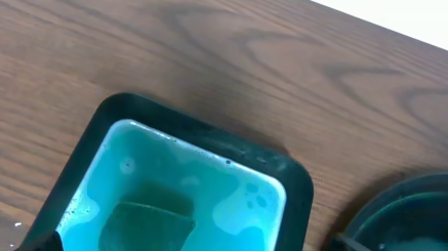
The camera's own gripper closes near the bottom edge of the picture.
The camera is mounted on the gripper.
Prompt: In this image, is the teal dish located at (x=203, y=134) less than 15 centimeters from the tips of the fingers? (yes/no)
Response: No.

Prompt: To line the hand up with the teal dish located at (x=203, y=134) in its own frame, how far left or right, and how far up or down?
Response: 0.7 centimeters right / 5.6 centimeters down.

